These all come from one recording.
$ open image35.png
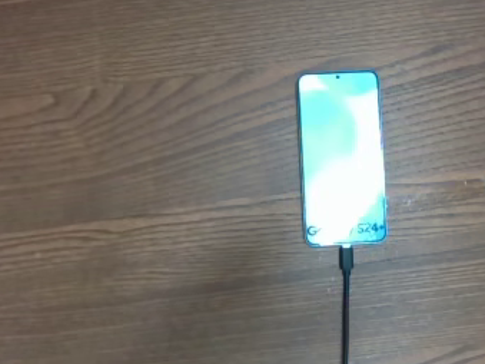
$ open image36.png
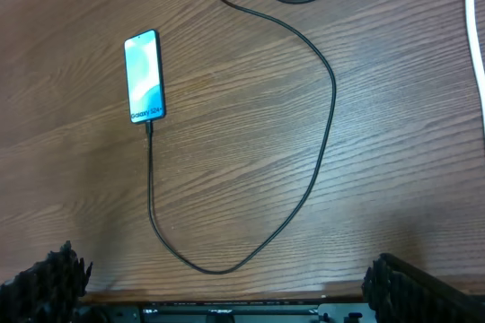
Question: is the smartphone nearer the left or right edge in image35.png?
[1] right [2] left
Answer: [1]

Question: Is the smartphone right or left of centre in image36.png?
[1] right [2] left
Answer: [2]

